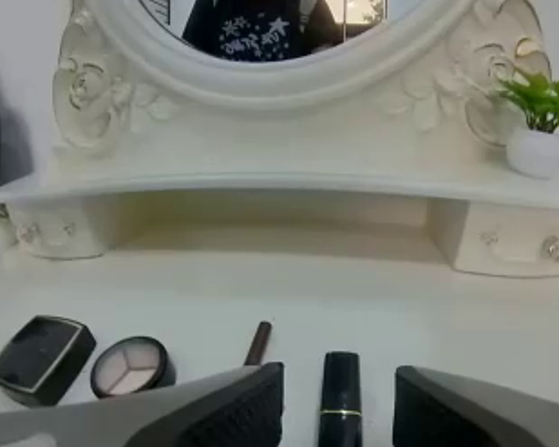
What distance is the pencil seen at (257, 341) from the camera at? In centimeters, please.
Approximately 17.1 centimeters.

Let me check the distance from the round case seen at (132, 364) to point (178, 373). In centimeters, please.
Approximately 2.8 centimeters.

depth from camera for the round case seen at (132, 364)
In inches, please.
Approximately 5.8 inches.

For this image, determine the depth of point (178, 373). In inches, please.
Approximately 6.3 inches.

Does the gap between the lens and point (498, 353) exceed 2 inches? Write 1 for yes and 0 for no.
1

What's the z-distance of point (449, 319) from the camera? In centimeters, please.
Approximately 16.8 centimeters.

